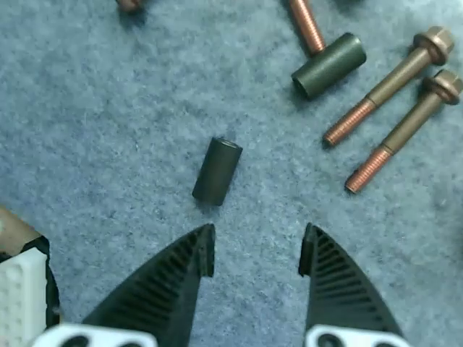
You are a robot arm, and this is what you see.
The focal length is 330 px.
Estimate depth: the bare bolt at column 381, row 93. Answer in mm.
About 165 mm.
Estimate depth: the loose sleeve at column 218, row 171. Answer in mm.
About 171 mm.
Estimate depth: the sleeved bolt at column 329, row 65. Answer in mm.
About 160 mm.
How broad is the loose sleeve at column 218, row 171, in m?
About 0.017 m.
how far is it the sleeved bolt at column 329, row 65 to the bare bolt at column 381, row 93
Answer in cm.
About 3.1 cm.
